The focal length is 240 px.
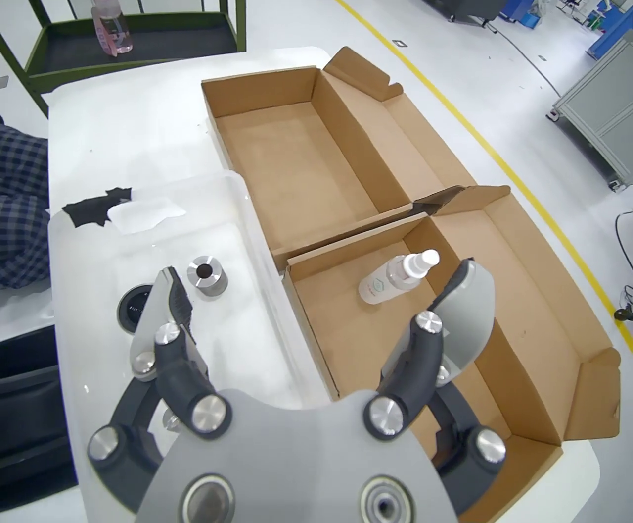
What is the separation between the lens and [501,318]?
283 millimetres

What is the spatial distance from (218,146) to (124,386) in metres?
0.363

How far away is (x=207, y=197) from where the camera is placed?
0.290 m

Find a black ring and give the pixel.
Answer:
[130,309]

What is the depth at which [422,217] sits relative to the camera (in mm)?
320

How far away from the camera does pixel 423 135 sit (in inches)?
20.00

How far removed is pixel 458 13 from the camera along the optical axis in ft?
7.645

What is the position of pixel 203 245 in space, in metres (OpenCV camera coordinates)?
(-0.147, -0.008, 0.330)

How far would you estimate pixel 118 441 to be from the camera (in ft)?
0.201

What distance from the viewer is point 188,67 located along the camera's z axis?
468mm

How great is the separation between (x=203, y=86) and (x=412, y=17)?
3063 mm

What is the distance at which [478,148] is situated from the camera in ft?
5.069

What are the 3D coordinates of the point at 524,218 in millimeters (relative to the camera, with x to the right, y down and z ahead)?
(397, -61, 411)

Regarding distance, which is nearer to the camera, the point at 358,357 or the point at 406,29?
the point at 358,357

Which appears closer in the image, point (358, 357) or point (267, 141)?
point (358, 357)

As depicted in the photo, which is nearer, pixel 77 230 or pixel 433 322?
pixel 433 322

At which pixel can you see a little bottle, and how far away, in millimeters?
(395, 277), 244 millimeters

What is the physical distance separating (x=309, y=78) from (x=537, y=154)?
7.253 ft

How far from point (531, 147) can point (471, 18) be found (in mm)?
2266
